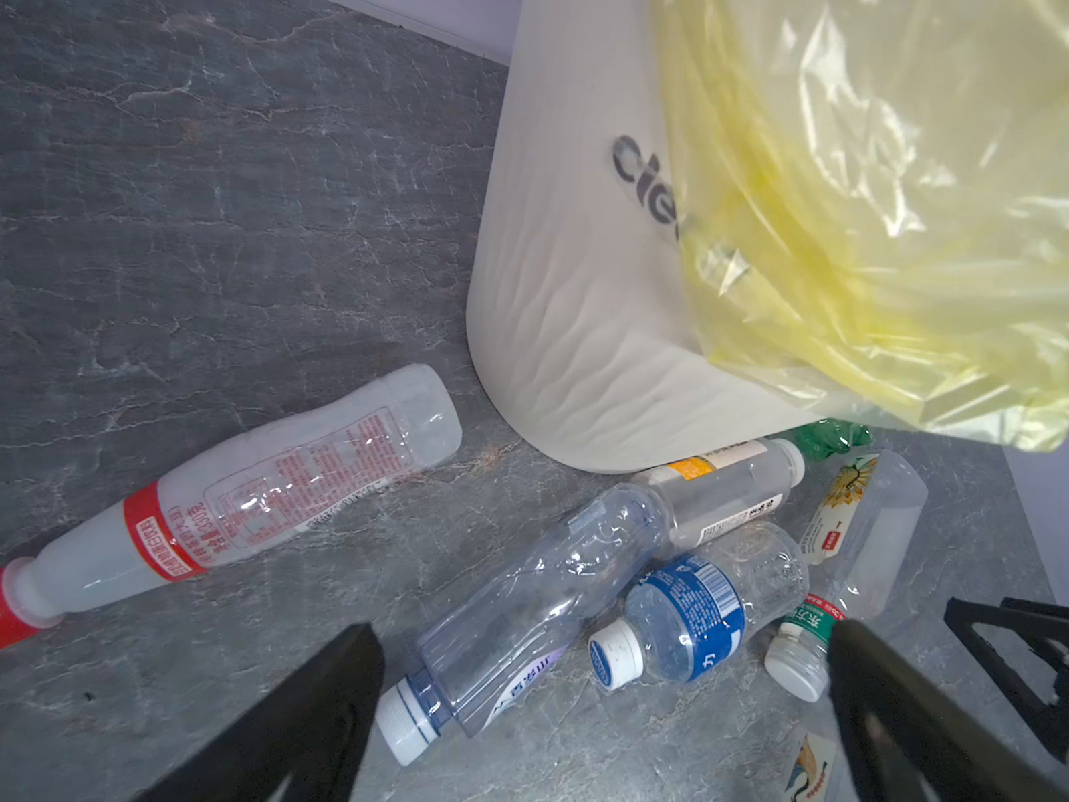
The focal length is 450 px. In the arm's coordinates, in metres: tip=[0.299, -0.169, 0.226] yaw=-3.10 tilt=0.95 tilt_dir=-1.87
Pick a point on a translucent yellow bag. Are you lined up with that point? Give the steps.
Translucent yellow bag: pixel (950, 173)
Where the gripper would land if lowered vertically: (454, 626)
Gap right in the image ≈ 0.036 m
Gap up in the image ≈ 0.073 m
Image right, in the arm's axes = (cos(yaw), sin(yaw)) = (cos(-3.10), sin(-3.10)) = (-0.999, -0.042)
Image up, in the arm's axes = (-sin(yaw), cos(yaw)) = (0.042, -0.999)
Move = gap right × image right + gap up × image up = 0.036 × (-0.999, -0.042) + 0.073 × (0.042, -0.999) = (-0.033, -0.074) m
Goal = tip + move = (0.299, -0.169) + (-0.033, -0.074) = (0.266, -0.243) m
Distance to move = √((-0.033)² + (-0.074)²) = 0.081 m
Lined up (within 0.02 m)? 0.081 ≥ 0.02, so no
